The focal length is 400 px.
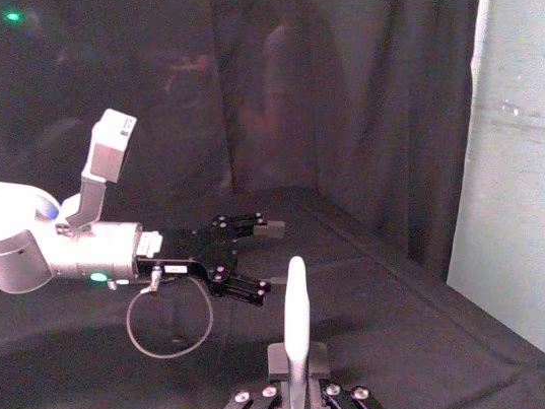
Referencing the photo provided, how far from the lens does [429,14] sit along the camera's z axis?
768 mm

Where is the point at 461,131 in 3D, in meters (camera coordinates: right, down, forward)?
(0.382, -0.148, 0.810)

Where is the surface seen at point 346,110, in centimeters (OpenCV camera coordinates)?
(15.9, -20.2, 85.9)

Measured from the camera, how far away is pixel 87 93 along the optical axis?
0.747 m

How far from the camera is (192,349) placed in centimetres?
43.8

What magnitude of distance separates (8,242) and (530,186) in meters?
0.815

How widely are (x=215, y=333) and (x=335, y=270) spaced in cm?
20.8

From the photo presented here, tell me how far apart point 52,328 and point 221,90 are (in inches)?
20.91

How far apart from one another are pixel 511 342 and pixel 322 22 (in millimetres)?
642

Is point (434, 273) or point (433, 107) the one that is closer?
point (433, 107)

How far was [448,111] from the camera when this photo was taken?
0.811 m

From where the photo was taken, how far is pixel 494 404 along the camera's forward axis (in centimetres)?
36.4

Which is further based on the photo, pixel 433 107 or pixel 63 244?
pixel 433 107

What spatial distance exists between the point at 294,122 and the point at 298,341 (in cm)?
76.5

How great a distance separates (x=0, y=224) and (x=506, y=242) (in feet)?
2.788

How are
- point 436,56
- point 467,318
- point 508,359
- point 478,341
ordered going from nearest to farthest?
point 508,359, point 478,341, point 467,318, point 436,56

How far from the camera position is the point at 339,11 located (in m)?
0.781

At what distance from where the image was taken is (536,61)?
690mm

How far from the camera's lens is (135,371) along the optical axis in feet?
1.341

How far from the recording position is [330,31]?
2.614ft

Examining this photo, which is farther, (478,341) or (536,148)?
(536,148)

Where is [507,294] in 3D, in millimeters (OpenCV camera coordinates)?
(486, 187, 822)

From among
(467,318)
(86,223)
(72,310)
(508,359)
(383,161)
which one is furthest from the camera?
(383,161)
